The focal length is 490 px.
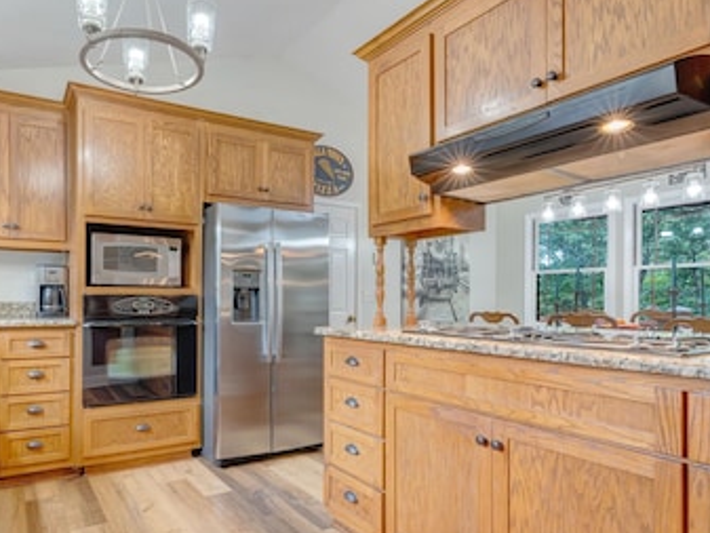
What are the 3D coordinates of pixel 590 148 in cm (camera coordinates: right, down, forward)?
(73, -37, 185)

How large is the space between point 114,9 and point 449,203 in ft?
7.61

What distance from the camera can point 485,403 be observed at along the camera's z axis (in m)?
1.61

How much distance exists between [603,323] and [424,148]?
5.64 ft

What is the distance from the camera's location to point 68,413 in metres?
2.53

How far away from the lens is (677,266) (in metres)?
4.96

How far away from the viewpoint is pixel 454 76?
84.2 inches

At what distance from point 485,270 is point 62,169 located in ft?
15.0

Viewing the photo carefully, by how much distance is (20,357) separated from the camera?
7.87 feet

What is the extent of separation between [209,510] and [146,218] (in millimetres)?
1746

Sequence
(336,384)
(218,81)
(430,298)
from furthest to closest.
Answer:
1. (430,298)
2. (218,81)
3. (336,384)

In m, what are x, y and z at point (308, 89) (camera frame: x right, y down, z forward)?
(-0.48, -1.56, 4.51)

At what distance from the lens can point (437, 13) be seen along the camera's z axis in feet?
7.20

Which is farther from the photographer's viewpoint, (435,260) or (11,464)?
(435,260)

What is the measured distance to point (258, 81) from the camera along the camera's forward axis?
13.6 feet

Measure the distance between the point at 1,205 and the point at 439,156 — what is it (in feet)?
8.28

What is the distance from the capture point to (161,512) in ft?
7.12

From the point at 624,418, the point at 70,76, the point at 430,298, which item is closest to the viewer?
the point at 624,418

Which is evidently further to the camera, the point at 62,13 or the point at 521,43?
the point at 62,13

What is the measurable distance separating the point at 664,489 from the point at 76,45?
353 cm

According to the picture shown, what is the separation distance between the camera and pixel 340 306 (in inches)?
176

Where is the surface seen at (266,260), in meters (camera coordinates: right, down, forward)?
(-0.61, -0.03, 3.15)

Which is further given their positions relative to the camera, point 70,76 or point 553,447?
point 70,76
